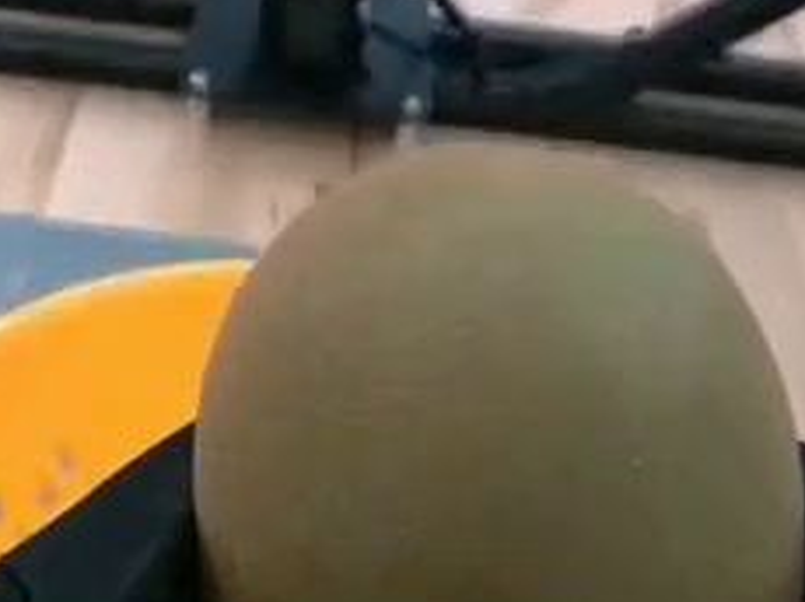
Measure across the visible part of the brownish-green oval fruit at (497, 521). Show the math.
True size ≈ 4.3 cm
Edge pixels: (197, 521), (803, 521)
Size in the image = 803 - 197 = 606 px
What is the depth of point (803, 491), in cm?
8.7
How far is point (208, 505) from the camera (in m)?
0.085
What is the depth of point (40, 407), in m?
0.203
